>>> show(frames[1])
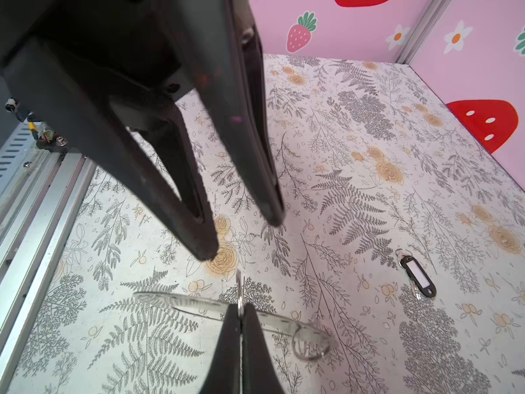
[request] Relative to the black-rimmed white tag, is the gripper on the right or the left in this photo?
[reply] Left.
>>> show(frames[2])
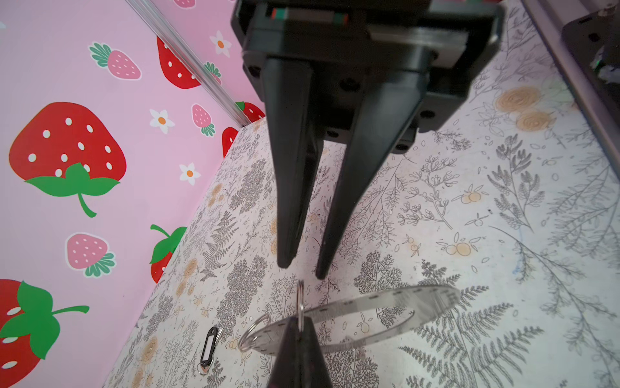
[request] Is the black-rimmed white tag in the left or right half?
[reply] Left.
